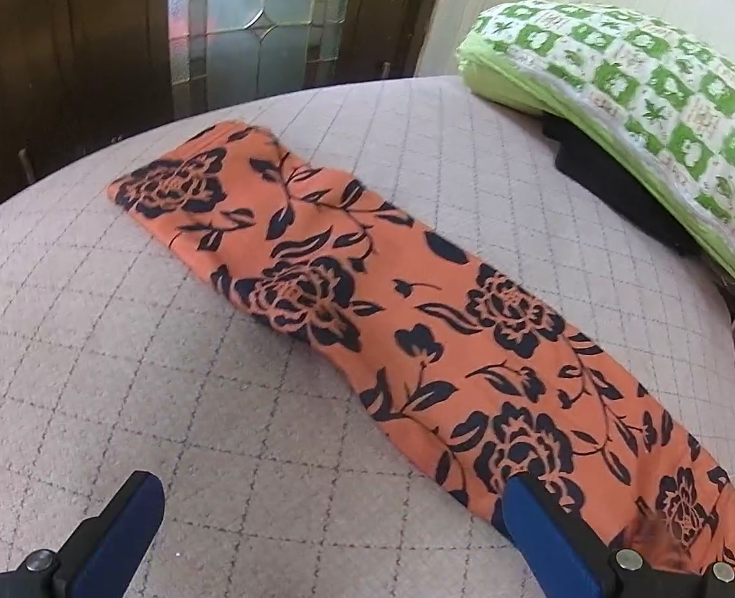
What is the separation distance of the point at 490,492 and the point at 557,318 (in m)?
0.13

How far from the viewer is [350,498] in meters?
0.15

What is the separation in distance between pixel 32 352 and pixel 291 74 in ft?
2.41

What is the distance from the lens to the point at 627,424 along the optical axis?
8.21 inches

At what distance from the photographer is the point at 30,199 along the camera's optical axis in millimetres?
220

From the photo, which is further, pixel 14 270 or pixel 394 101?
pixel 394 101

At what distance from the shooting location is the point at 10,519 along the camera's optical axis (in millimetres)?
103

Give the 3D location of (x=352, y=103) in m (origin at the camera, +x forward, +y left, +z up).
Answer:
(0.376, 0.011, 0.200)

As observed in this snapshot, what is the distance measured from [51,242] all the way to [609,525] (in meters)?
0.37

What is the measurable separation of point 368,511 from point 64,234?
246 millimetres

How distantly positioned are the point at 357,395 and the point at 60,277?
0.18 metres

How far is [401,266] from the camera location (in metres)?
0.24

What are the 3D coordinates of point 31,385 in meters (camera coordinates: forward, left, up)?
(0.143, 0.165, -0.036)

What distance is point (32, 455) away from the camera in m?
0.12

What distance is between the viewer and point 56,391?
0.477 ft

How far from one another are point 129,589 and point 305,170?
0.872 feet

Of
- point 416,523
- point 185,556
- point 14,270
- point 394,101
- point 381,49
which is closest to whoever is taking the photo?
point 185,556

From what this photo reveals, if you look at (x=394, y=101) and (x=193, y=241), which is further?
(x=394, y=101)

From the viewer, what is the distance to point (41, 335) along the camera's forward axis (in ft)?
0.53

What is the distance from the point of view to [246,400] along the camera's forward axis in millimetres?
169

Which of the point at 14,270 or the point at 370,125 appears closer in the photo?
the point at 14,270

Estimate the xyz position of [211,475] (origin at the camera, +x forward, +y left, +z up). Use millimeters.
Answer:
(145, 64, -72)

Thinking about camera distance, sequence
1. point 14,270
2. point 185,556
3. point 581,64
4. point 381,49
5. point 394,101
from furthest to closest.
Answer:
1. point 381,49
2. point 394,101
3. point 581,64
4. point 14,270
5. point 185,556
